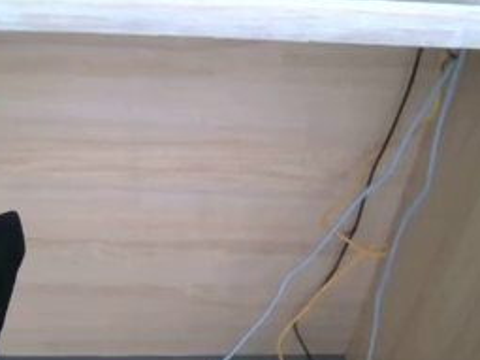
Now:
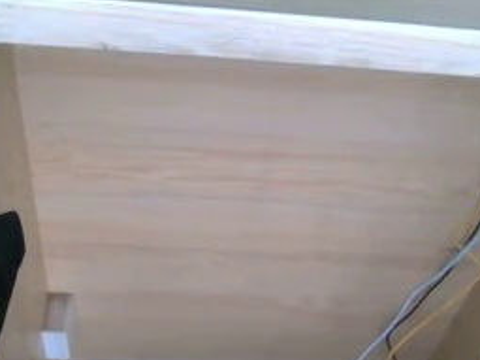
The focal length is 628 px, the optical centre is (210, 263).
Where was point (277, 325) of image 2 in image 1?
[183, 314]
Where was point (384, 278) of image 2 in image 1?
[281, 264]
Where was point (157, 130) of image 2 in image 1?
[16, 120]
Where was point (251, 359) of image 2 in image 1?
[165, 349]
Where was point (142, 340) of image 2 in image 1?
[51, 331]
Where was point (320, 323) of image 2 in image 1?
[226, 312]
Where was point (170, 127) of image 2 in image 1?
[28, 116]
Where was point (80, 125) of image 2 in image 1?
out of view
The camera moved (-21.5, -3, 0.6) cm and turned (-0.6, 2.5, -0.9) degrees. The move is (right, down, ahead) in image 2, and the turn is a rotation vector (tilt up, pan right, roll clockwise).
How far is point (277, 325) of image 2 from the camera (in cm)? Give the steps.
Match in image 1: (183, 314)
Lens distortion: small
Corrected for the turn = (183, 314) rotated by (0.6, -2.5, 0.9) degrees = (155, 307)
Disparity in x = 155 - 277 = -122 px
Pixels from centre = 155 - 210 = -55 px
Depth = (focal length * move right - pixels from centre * move ahead) / disparity = (628 * (-21.5) - (-55) * 0.6) / (-122) = (-13502 - (-33)) / (-122) = -13469 / (-122) = 110.4 cm
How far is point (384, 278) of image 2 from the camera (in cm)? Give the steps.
Match in image 1: (281, 264)
Lens distortion: small
Corrected for the turn = (281, 264) rotated by (0.6, -2.5, 0.9) degrees = (253, 258)
Disparity in x = 253 - 384 = -131 px
Pixels from centre = 253 - 210 = 43 px
Depth = (focal length * move right - pixels from centre * move ahead) / disparity = (628 * (-21.5) - 43 * 0.6) / (-131) = (-13502 - 25.8) / (-131) = -13527.8 / (-131) = 103.3 cm
